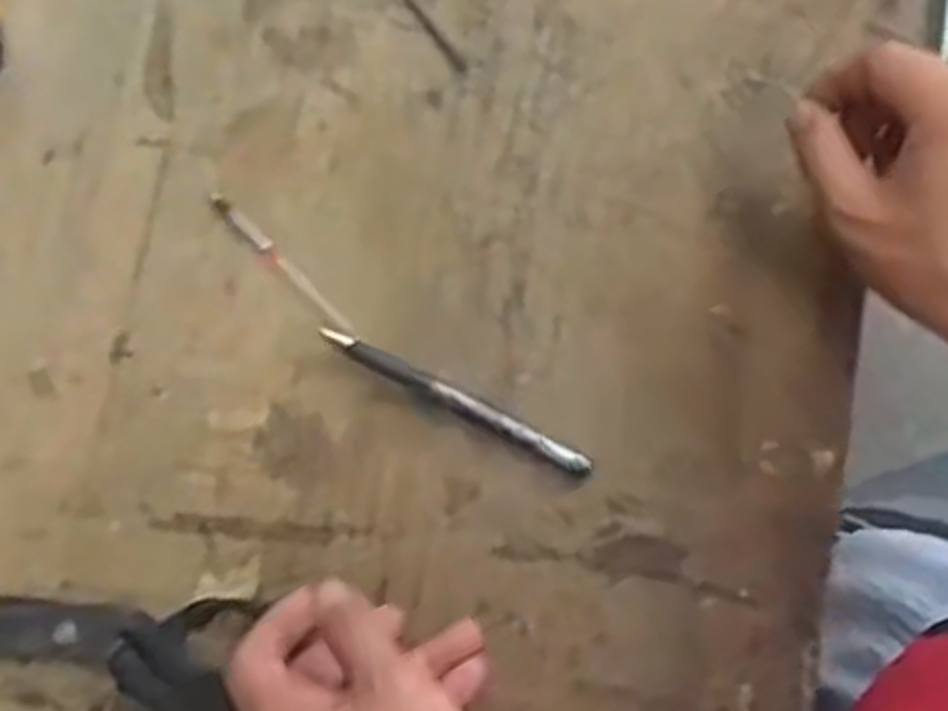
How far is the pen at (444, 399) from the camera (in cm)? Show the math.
Edge pixels: (321, 329), (592, 473)
Real span parallel to the image plane: about 13.5 cm
Span in pixels = sqrt((592 - 321)^2 + (473 - 329)^2) = 307 px
Focal length: about 1260 px
Depth = focal length * real span / span in pixels = 1260 * 13.5 / 307 = 55.4 cm
